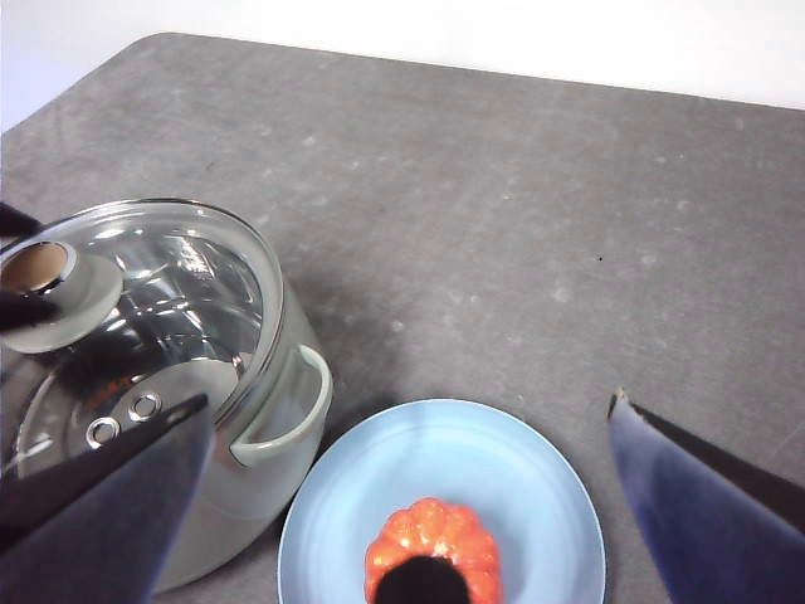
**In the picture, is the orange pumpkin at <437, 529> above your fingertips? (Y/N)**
N.

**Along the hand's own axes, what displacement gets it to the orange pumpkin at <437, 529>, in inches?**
0.6 inches to the right, then 6.6 inches down, then 5.6 inches forward.

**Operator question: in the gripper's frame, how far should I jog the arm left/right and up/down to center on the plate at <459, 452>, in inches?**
1.4 inches to the right, then 7.0 inches down.

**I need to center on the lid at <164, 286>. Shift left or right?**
Left.

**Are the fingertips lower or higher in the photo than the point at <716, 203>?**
Lower.

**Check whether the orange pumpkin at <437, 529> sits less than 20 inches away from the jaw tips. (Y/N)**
Y.

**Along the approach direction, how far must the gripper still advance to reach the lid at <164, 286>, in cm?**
29.7 centimeters.

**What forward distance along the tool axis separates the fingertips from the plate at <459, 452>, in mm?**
227 millimeters.

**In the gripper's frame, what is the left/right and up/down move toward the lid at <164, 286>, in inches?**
7.5 inches to the left, then 3.0 inches down.

